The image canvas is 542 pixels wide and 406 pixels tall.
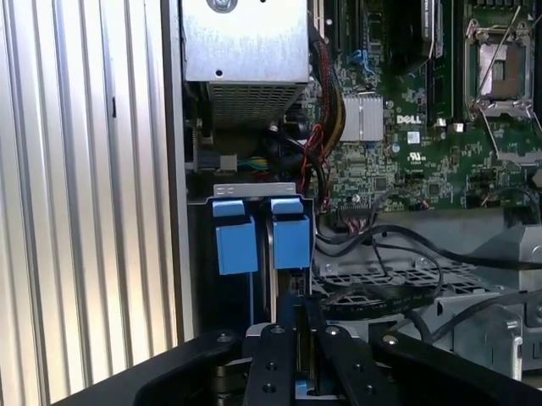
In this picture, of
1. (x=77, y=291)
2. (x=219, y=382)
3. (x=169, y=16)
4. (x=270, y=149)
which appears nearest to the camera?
(x=219, y=382)

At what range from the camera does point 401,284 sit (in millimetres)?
290

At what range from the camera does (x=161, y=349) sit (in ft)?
1.097

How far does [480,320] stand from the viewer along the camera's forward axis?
23.7 cm

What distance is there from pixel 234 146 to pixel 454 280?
0.233m

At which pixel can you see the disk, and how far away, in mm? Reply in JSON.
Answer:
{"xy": [291, 244], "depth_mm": 182}

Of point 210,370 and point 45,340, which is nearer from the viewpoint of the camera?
point 210,370

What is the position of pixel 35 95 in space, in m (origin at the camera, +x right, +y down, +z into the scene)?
(-0.214, -0.103, 0.302)

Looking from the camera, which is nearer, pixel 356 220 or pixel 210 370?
pixel 210 370

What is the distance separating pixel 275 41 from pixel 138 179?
21.3 cm

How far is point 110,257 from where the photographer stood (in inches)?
12.66

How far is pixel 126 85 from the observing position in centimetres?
31.9

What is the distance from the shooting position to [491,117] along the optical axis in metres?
0.346

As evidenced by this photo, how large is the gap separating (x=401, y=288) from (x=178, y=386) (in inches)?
9.21

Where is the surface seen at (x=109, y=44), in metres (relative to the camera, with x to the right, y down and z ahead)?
(-0.152, -0.155, 0.314)

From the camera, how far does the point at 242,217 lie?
180 millimetres

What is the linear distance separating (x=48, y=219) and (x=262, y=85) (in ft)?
0.838

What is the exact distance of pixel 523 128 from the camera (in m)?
0.351
